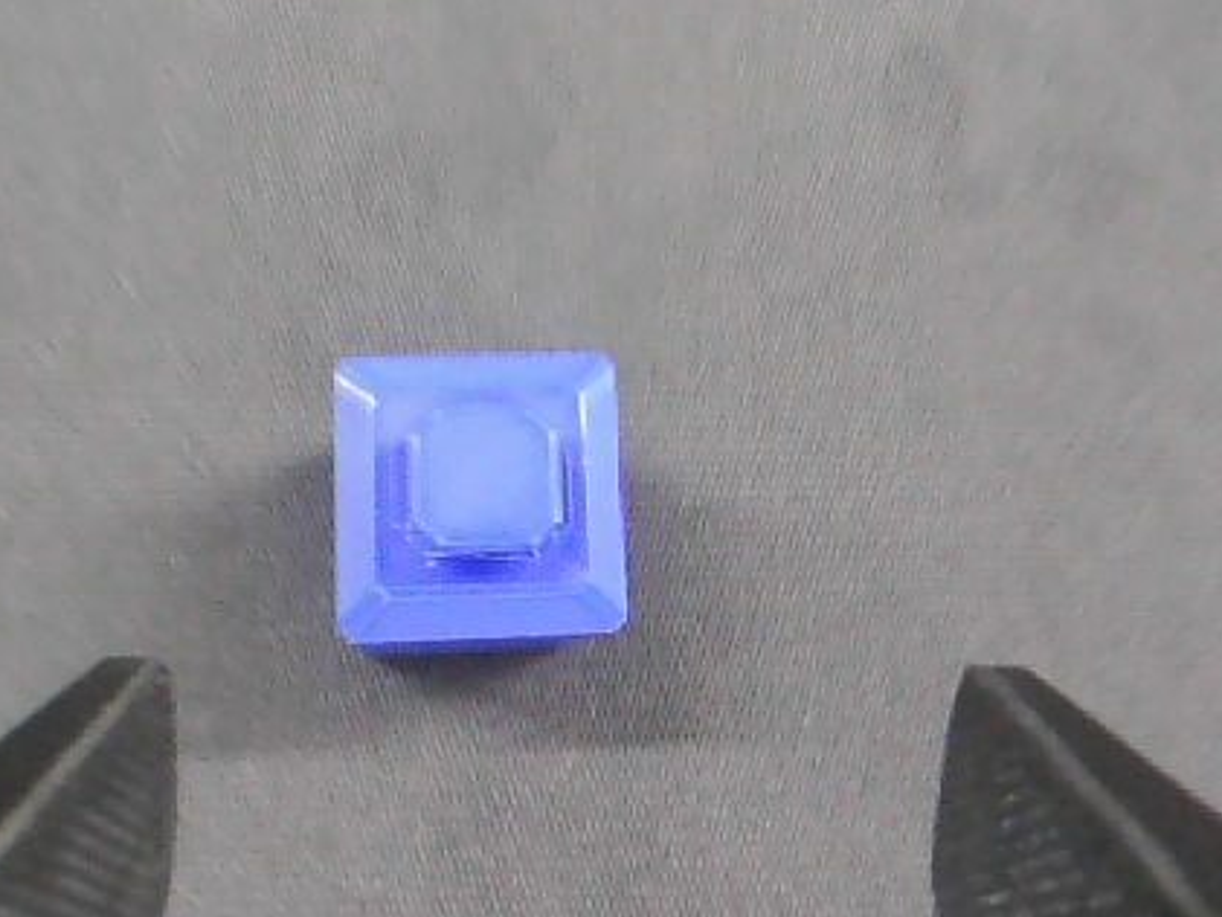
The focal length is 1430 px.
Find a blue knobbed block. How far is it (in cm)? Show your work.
Pixel: (477, 471)
Opposite edges: (475, 356), (483, 646)
Span in pixels = sqrt((483 - 475)**2 + (646 - 356)**2) = 290 px
True span ~ 4.6 cm
Distance = focal length * true span / span in pixels = 1430 * 4.6 / 290 = 22.7 cm
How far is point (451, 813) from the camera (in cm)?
28.6
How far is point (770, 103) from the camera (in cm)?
32.6
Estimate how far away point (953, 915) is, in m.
0.117
